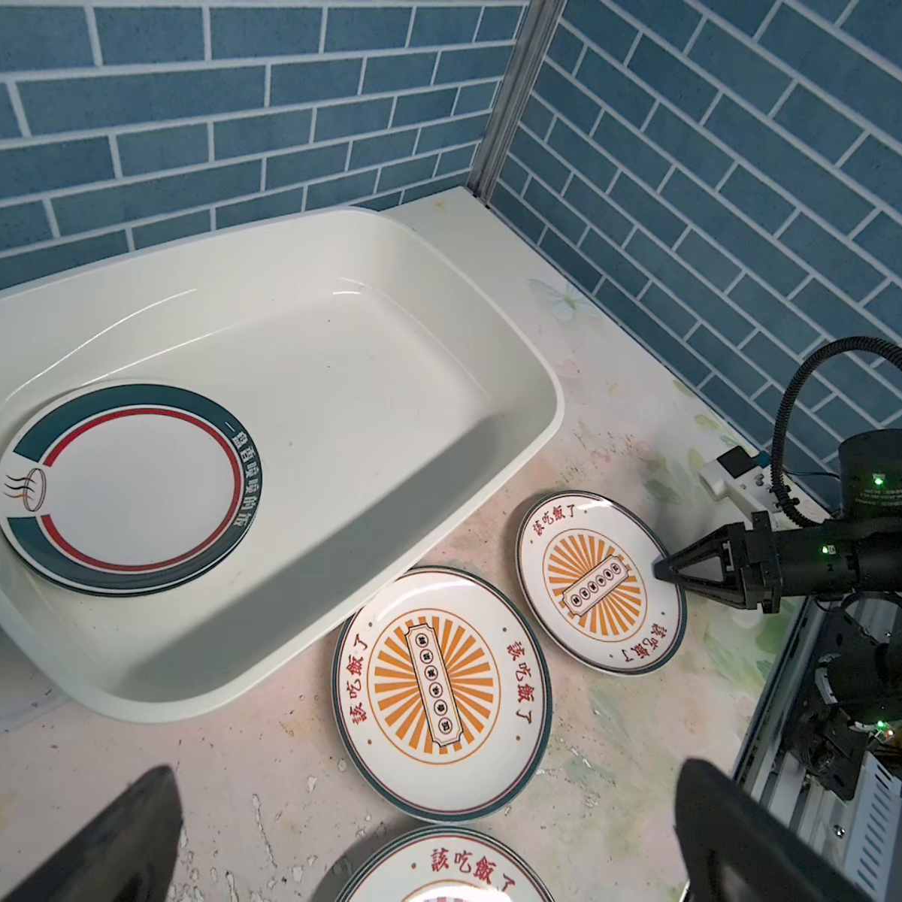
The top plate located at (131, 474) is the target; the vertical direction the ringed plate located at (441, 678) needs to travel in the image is up.
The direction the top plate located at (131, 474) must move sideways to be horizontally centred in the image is right.
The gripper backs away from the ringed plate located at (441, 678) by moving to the left.
